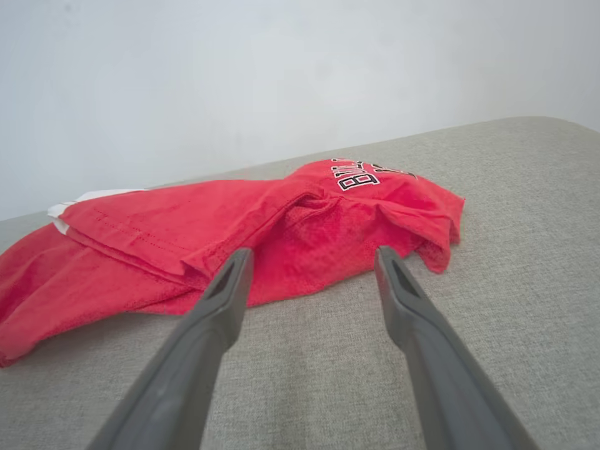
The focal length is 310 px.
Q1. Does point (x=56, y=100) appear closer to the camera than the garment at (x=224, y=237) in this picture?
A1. No.

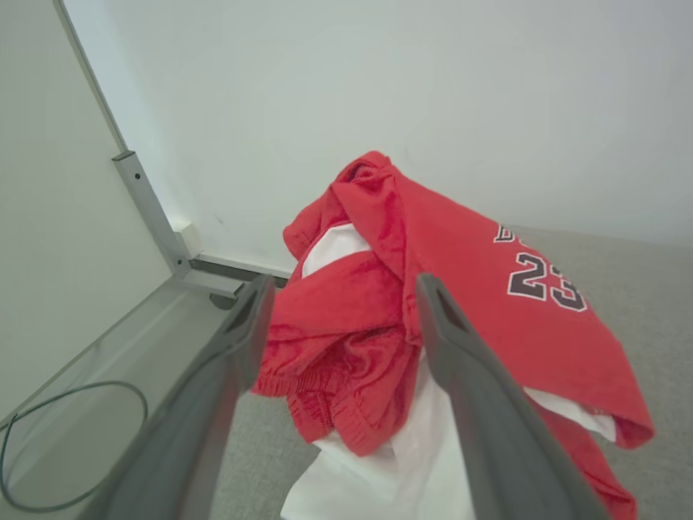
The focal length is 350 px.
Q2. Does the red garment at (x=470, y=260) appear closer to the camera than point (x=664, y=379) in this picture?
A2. Yes.

